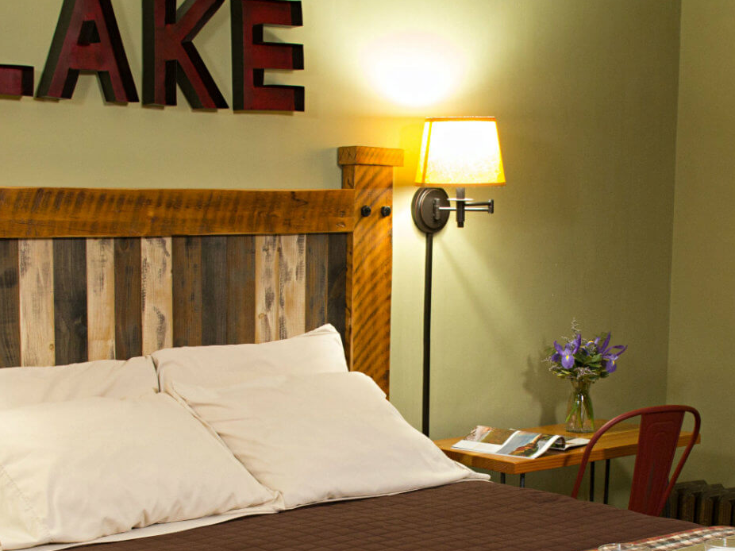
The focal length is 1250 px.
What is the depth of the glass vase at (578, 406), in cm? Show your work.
Endpoints: (580, 379), (580, 433)
Actual size ~ 18.2 cm
Size in pixels = 433 - 379 = 54 px
Distance from the camera = focal length * actual size / size in pixels = 1250 * 18.2 / 54 = 421.3 cm
